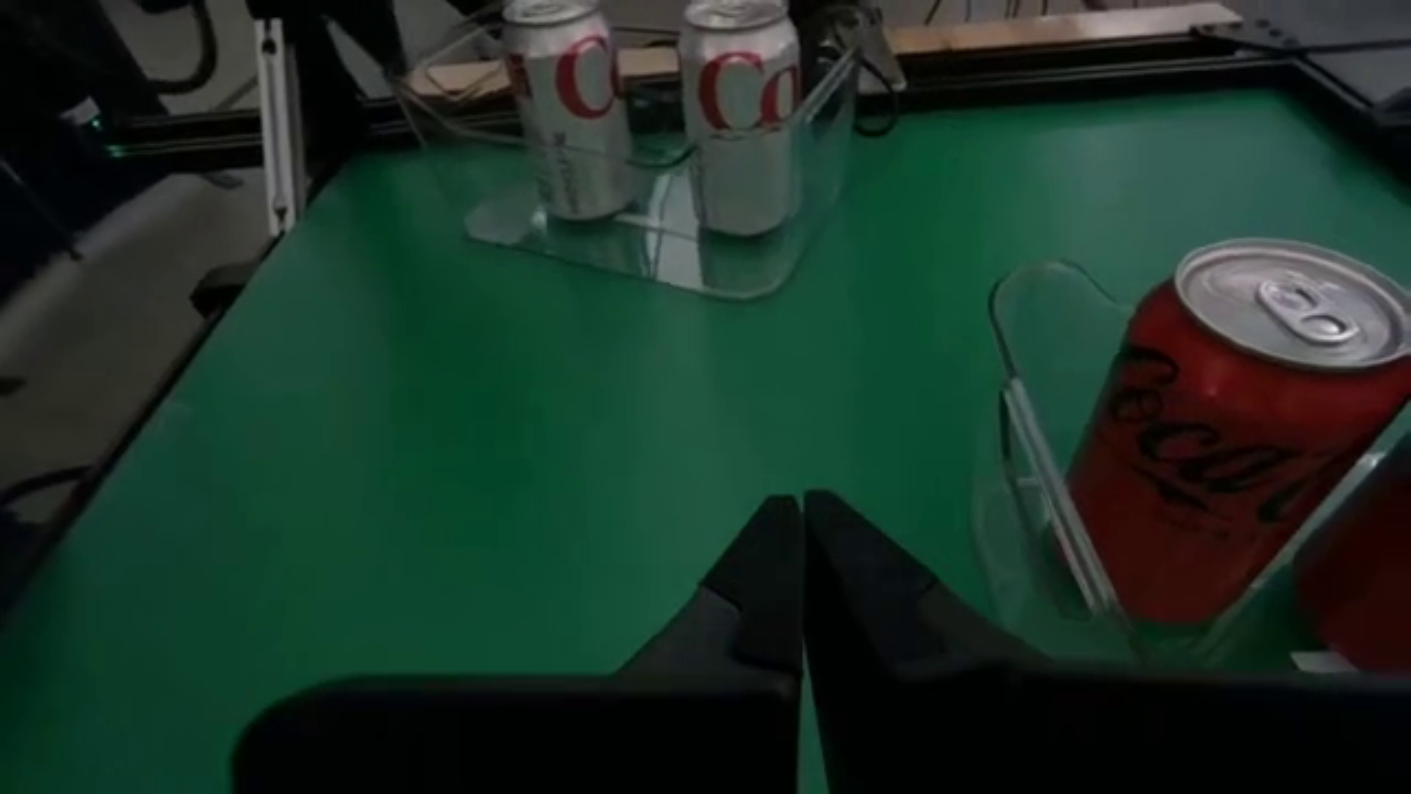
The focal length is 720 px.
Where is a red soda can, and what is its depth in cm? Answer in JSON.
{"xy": [1354, 559], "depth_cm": 22.3}
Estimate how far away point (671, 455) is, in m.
0.329
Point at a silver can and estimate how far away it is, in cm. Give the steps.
Position in the image: (561, 51)
Edge pixels: (518, 115), (620, 98)
Apparent span = √((620 - 518)² + (115 - 98)²) = 103 px
Actual span ≈ 5.9 cm
Distance from the camera = focal length · actual span / apparent span = 720 · 5.9 / 103 = 41.2 cm
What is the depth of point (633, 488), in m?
0.318
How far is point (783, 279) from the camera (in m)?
0.416
